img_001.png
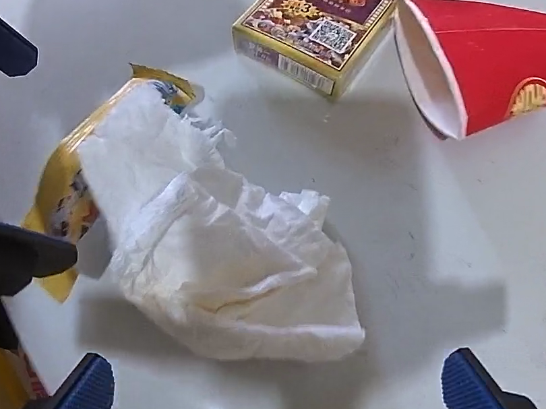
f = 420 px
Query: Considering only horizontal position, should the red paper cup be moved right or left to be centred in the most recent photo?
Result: left
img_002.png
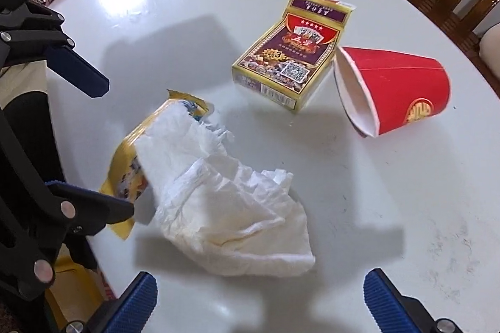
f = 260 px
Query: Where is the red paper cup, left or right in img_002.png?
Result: right
